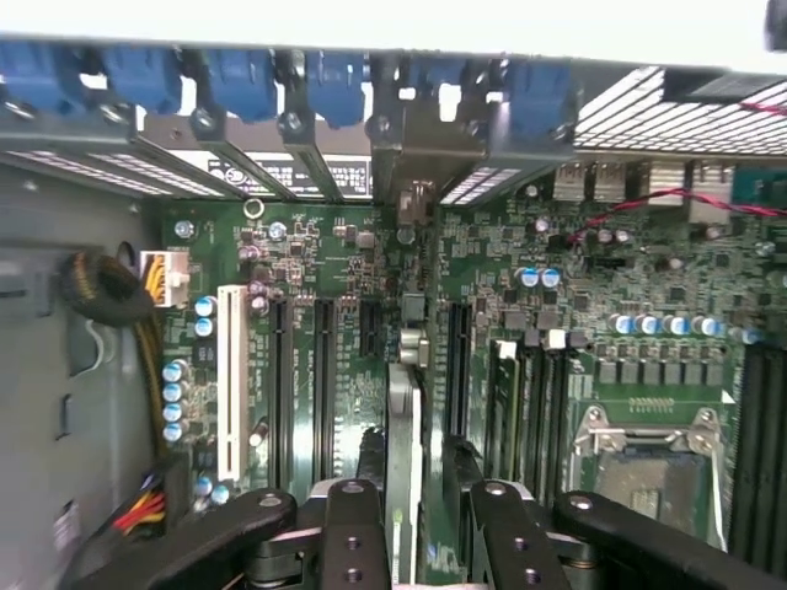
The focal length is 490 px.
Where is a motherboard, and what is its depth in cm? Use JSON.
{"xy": [569, 343], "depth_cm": 21.2}
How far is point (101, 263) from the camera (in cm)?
16.7
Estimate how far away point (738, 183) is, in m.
0.216
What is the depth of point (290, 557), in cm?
9.1
